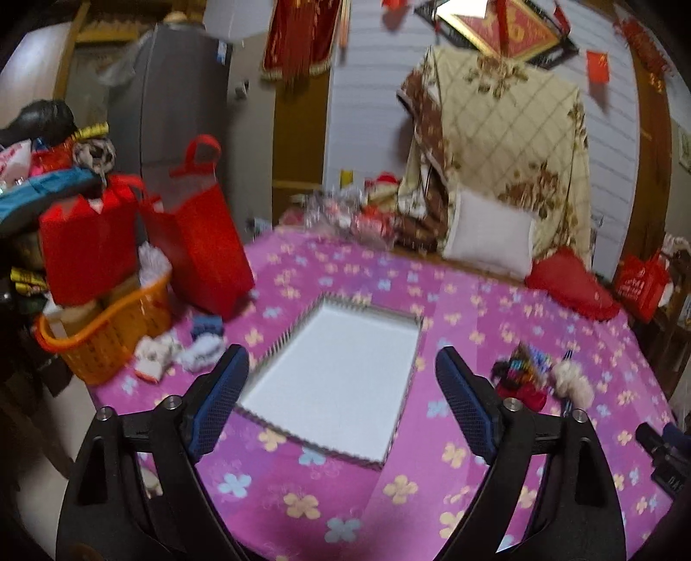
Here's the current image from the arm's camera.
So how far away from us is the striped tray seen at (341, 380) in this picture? About 416 millimeters
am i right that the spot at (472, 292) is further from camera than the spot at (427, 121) No
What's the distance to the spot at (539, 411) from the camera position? About 326 millimeters
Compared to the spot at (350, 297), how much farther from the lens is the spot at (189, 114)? About 290 millimeters
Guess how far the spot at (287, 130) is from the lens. About 1331 millimeters
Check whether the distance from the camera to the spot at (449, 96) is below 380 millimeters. No
